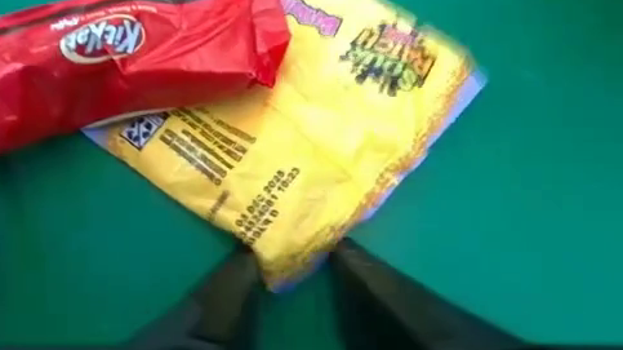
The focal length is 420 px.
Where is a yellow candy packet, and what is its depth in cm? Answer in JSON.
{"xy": [283, 160], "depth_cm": 9.5}
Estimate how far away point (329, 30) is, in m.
0.100
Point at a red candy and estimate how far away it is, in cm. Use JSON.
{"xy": [81, 60], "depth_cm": 8.5}
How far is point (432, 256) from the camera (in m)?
0.097
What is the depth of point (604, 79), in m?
0.104
